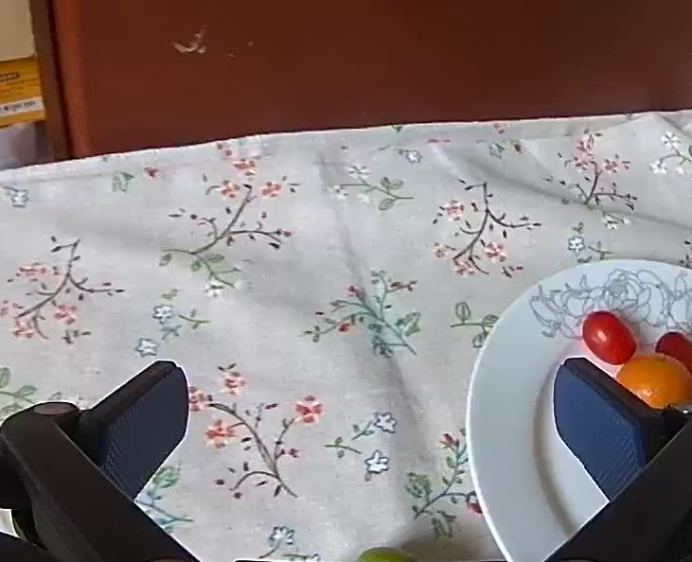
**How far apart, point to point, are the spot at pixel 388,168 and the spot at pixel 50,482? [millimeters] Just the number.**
296

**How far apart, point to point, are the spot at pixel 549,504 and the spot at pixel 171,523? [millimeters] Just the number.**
139

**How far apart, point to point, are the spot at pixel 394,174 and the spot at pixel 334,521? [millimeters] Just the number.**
181

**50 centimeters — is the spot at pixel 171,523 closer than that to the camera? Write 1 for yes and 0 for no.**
1

